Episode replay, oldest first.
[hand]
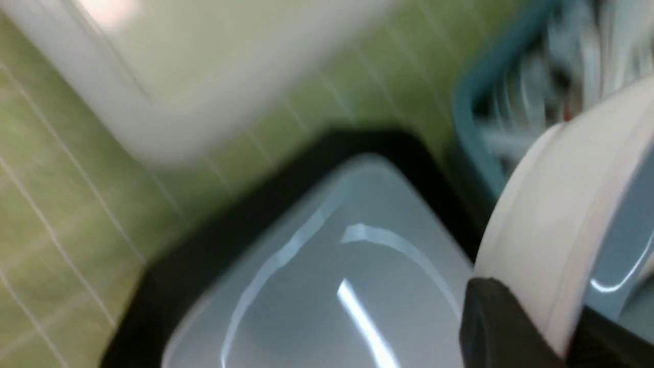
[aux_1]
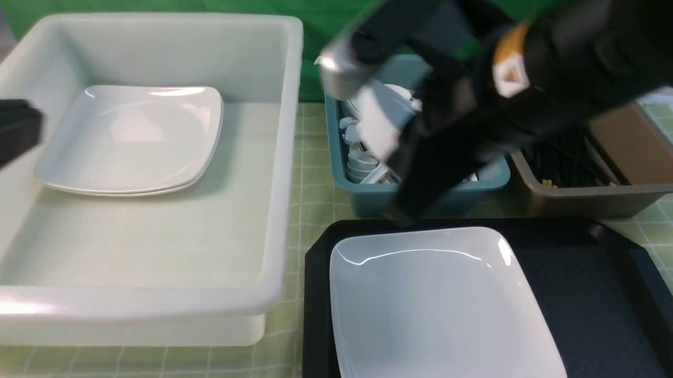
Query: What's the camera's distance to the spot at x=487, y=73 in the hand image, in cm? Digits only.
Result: 32.5
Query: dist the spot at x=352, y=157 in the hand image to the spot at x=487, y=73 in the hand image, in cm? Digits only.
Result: 11.9
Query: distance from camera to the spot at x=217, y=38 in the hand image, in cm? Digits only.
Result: 36.9
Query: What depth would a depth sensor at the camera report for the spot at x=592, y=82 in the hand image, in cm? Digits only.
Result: 37.8
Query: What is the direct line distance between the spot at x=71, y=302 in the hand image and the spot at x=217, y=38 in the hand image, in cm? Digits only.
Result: 22.5
